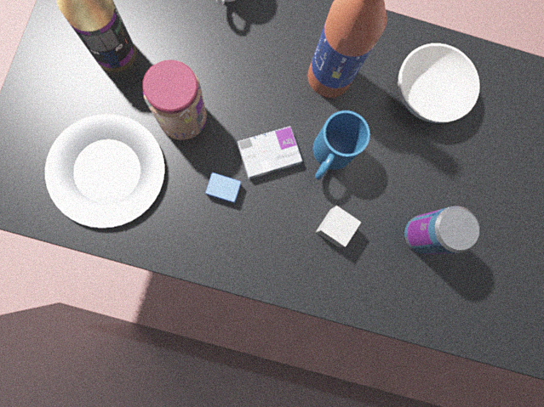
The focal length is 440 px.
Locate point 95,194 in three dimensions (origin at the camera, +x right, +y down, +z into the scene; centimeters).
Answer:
(-28.0, -1.5, 69.6)

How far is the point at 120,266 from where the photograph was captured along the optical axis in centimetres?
127.2

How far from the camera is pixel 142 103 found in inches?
28.58

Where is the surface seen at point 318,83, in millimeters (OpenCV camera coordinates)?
(77, -197, 718)

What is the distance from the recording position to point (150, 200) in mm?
691

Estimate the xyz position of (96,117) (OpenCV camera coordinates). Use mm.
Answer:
(-282, -138, 703)

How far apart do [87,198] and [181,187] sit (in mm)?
148

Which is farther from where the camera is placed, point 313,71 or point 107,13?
point 313,71

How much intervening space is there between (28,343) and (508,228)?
2.860 feet

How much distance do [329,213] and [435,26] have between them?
1.304ft

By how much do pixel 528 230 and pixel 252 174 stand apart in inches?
18.84

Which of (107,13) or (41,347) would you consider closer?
(107,13)

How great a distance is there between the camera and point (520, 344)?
0.717 m

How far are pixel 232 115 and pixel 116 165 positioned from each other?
8.14 inches

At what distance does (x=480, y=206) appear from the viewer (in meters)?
0.745

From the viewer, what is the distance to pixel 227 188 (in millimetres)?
695

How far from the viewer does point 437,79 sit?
2.514 feet

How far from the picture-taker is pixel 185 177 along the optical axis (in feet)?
2.343

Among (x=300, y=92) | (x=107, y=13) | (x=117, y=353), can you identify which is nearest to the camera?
(x=107, y=13)

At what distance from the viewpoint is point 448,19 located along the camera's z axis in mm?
1460

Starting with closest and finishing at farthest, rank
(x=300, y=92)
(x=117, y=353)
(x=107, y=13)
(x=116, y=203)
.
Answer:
(x=107, y=13) < (x=116, y=203) < (x=300, y=92) < (x=117, y=353)

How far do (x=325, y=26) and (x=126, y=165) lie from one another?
0.373m

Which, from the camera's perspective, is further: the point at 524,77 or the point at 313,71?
the point at 524,77
